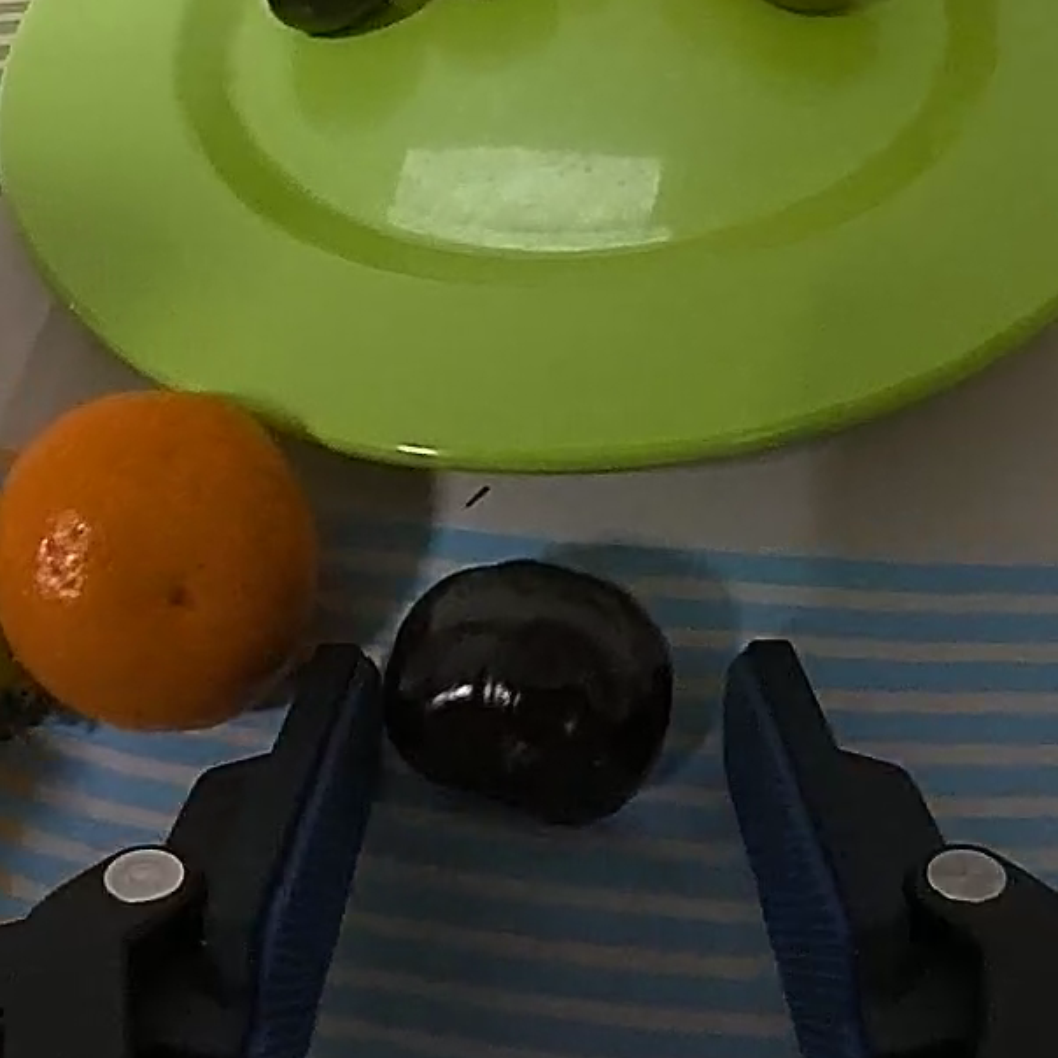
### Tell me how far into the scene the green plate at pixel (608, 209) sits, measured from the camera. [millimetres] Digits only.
167

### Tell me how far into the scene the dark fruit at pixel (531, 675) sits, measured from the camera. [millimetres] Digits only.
107

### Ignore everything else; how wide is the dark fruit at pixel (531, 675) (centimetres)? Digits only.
3.0

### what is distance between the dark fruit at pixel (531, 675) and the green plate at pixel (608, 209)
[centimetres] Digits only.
8.3

